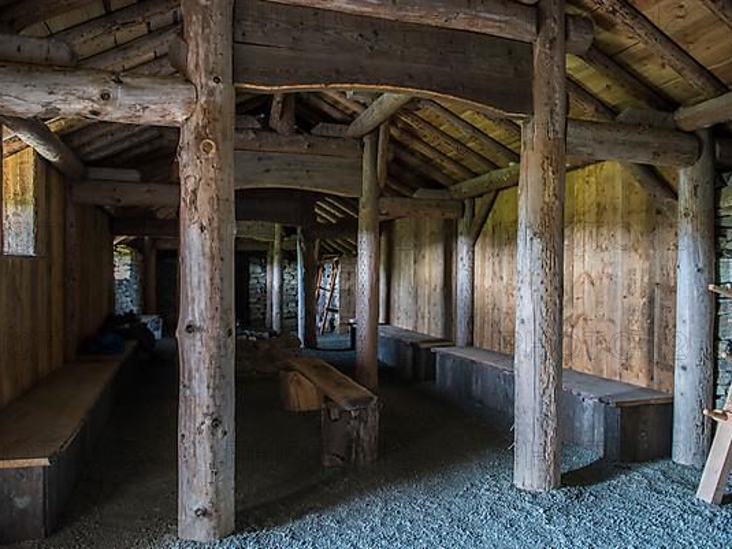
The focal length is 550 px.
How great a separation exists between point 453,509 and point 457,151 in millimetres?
4188

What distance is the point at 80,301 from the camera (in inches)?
262

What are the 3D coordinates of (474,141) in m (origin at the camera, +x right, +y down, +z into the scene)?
(1.21, -1.49, 6.23)

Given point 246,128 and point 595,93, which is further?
point 246,128

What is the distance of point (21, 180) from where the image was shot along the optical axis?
5.00 metres

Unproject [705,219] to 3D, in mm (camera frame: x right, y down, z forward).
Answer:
(2568, -414, 4221)

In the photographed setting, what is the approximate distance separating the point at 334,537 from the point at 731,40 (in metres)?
3.82

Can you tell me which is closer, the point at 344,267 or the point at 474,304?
the point at 474,304

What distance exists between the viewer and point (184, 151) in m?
2.99

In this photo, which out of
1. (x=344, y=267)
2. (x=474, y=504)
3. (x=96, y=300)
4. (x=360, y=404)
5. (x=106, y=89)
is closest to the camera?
(x=106, y=89)

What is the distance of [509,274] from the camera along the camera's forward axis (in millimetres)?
7017

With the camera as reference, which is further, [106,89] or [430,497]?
[430,497]

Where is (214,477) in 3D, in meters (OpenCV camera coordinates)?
(-0.83, 1.11, 3.02)

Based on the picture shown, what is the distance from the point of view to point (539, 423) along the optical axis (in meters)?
3.67

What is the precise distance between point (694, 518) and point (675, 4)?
313cm

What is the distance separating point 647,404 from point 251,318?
36.6 ft

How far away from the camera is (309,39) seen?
3172 millimetres

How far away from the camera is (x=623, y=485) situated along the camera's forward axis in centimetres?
395

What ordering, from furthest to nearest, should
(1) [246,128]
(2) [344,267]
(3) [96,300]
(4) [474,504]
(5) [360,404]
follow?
(2) [344,267], (3) [96,300], (1) [246,128], (5) [360,404], (4) [474,504]

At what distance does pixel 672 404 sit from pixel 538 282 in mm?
1906

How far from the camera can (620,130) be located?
13.0ft

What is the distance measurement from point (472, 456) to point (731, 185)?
114 inches

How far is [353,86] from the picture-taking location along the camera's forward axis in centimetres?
330
